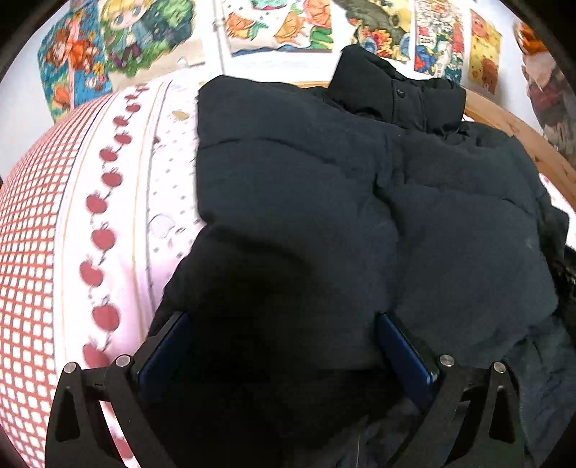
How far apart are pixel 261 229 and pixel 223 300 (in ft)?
0.124

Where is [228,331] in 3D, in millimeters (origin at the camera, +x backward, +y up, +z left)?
(-95, -37, 26)

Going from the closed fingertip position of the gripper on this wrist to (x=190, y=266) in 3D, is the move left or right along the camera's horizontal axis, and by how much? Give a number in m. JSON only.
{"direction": "left", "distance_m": 0.047}

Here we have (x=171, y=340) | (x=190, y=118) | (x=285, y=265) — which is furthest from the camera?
(x=190, y=118)

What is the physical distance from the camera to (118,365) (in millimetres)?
55

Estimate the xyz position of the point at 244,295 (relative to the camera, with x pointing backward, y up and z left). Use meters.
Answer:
(-0.098, -0.020, 0.018)

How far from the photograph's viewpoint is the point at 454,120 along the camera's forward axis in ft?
0.723

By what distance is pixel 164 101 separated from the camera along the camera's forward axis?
0.175 metres

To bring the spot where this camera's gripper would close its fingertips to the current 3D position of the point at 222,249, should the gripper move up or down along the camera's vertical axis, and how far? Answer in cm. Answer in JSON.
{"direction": "up", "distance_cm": 3.5}

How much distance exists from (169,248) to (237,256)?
52 mm

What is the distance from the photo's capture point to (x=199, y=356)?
90mm

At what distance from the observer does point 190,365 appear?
0.284 ft

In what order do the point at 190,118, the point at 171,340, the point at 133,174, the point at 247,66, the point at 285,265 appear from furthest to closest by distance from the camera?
the point at 247,66
the point at 190,118
the point at 133,174
the point at 285,265
the point at 171,340

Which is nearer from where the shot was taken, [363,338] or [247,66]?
[363,338]

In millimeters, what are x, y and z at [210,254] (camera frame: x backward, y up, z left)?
(-104, -2, 36)

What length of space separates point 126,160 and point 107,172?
0.020 metres

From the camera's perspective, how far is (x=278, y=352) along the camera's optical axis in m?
0.090

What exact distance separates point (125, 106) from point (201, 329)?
23.2cm

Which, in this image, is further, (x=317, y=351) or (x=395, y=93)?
(x=395, y=93)

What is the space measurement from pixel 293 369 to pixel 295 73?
607 millimetres

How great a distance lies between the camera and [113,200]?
11.5 centimetres

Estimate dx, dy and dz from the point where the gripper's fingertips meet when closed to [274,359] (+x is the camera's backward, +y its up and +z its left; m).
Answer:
(0.042, -0.013, 0.004)

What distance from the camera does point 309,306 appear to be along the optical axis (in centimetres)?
9.5

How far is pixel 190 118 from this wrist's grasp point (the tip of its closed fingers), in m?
0.197

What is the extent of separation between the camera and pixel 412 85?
0.201 meters

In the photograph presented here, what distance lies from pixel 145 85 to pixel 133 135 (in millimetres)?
116

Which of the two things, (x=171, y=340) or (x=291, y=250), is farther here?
(x=291, y=250)
